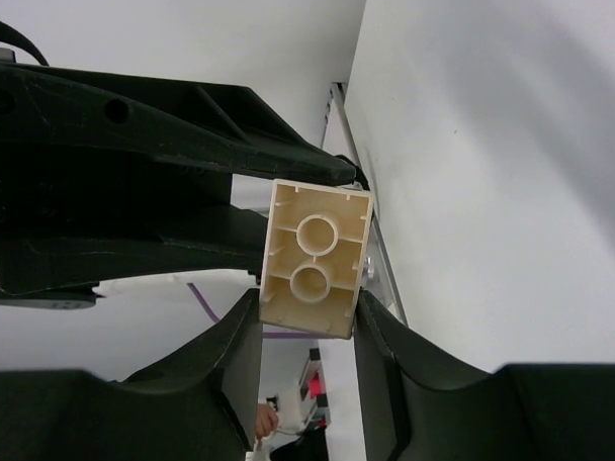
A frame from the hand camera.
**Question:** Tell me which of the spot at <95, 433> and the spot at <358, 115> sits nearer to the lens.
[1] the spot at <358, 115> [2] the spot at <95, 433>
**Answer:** 2

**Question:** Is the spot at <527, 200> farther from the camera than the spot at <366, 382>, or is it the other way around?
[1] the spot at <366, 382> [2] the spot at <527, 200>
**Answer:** 2

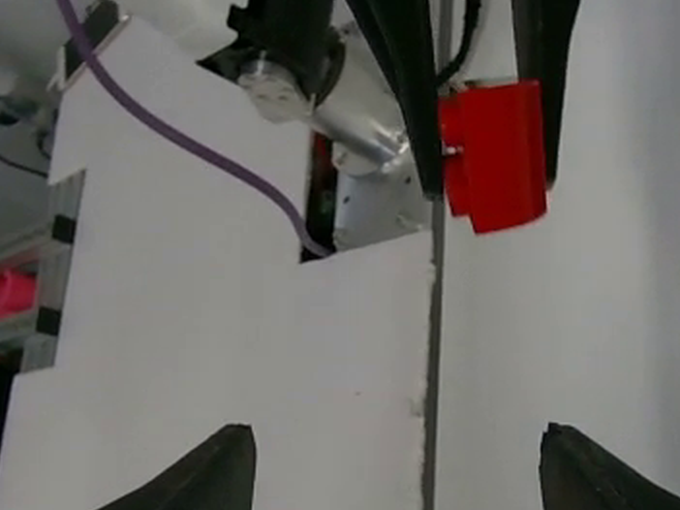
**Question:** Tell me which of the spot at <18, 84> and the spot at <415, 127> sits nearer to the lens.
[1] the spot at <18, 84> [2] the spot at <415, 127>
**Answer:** 2

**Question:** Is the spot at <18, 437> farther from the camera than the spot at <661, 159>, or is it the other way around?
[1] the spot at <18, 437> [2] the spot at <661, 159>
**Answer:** 1

